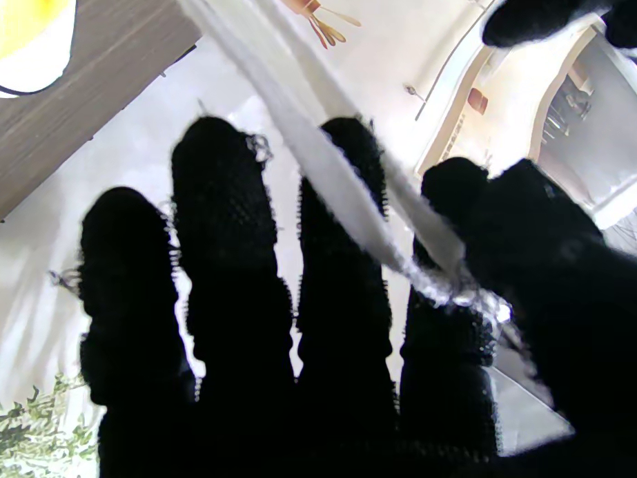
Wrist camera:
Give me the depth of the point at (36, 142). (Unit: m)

The depth is 0.301m.

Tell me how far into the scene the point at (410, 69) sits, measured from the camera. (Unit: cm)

Depth: 65.7cm.

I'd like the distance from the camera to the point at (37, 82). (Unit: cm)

The depth is 17.1cm.

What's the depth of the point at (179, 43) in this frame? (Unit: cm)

The depth is 42.8cm.

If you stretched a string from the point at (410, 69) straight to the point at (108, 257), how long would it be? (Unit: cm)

68.3cm or so.

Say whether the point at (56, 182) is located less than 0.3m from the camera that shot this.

No.

